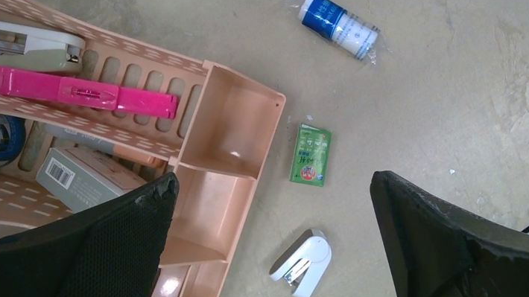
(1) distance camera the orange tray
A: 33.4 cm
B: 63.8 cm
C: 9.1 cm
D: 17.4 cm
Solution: A
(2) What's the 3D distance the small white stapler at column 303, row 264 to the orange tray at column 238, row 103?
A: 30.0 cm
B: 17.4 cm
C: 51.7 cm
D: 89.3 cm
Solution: B
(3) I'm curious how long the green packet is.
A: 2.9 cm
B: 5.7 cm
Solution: B
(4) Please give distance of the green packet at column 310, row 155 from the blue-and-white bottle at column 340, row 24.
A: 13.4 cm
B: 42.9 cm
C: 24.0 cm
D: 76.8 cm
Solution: A
